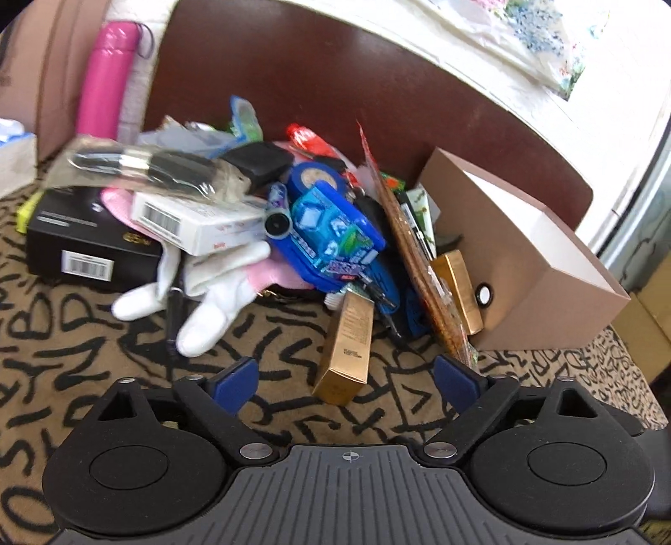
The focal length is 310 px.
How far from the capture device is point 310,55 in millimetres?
307

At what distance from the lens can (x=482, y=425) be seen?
6.9cm

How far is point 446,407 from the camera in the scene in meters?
0.218

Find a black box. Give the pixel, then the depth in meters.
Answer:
[84,247], 0.136 meters

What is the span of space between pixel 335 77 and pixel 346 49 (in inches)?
1.62

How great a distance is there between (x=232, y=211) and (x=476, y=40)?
425mm

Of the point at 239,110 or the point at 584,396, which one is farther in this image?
the point at 239,110

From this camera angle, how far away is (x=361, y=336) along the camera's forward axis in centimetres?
20.3

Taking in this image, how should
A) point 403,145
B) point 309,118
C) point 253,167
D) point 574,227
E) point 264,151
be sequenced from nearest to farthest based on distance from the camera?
point 253,167, point 264,151, point 309,118, point 403,145, point 574,227

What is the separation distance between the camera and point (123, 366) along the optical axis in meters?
0.135

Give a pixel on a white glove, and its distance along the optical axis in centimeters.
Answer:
[210, 310], 18.1 centimeters

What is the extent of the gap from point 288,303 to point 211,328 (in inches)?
2.92

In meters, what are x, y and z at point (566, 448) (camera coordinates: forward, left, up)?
(0.051, -0.050, -0.037)

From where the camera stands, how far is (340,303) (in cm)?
23.5

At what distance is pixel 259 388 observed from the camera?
0.572 feet

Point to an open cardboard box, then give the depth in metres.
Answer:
[545, 294], 0.249 metres

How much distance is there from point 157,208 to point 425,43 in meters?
0.411

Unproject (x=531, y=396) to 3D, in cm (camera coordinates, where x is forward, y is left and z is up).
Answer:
(8.1, -5.7, -3.5)

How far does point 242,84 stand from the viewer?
0.314 meters

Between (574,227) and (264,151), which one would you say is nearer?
(264,151)

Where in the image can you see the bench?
(84,377)

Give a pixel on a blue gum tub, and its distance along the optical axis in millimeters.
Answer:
[336,235], 193 millimeters
